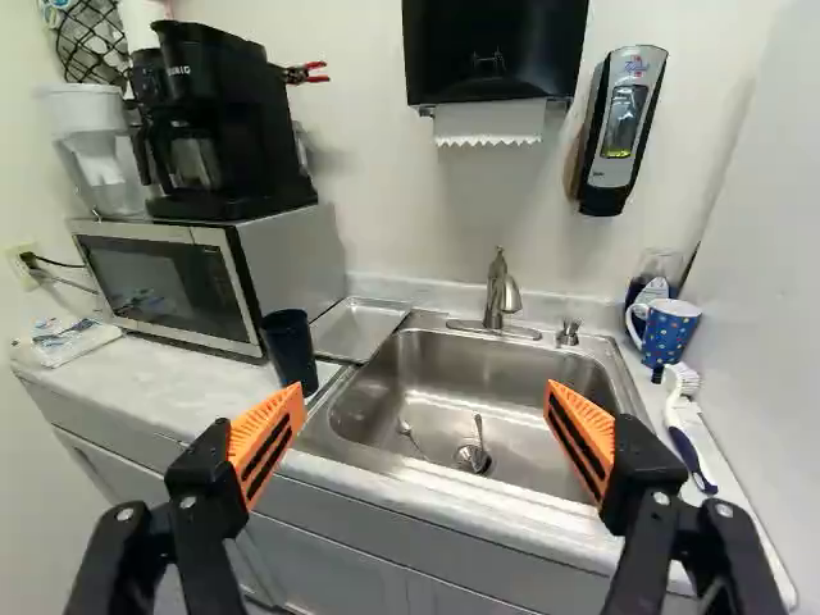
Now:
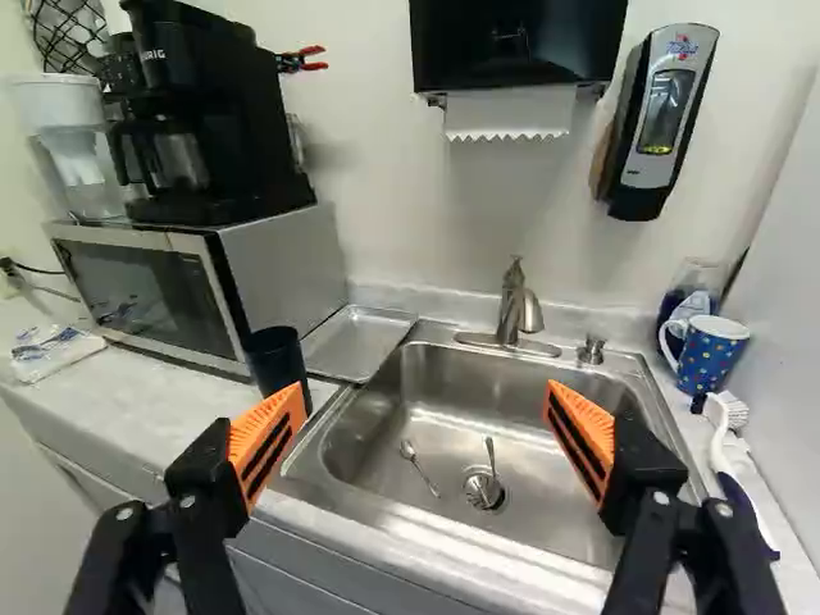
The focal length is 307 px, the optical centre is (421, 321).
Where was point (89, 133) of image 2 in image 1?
[109, 137]
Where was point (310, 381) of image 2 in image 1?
[317, 362]
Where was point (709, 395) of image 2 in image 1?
[666, 366]
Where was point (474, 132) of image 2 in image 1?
[460, 139]
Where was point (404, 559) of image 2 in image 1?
[404, 495]
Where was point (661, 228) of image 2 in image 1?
[624, 223]
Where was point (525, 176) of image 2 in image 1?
[507, 177]
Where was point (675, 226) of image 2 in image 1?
[636, 220]
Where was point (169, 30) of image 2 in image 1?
[194, 49]
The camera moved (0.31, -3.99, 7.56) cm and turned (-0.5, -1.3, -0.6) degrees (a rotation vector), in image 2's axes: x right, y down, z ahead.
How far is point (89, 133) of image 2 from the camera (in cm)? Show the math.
Same point in image 1: (109, 137)
Lens distortion: too large to triangulate
Depth ≈ 57.6 cm
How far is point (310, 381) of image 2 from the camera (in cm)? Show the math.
Same point in image 1: (317, 362)
Lens distortion: small
Corrected for the turn = (317, 362) rotated by (0.5, 1.3, 0.6) degrees = (324, 358)
Disparity in y = 358 - 381 = -23 px
Pixels from centre = 358 - 321 = 37 px
Depth = (focal length * move down - pixels from centre * move ahead) / disparity = (307 * (-3.99) - 37 * 7.56) / (-23) = (-1224.93 - 279.72) / (-23) = -1504.65 / (-23) = 65.4 cm
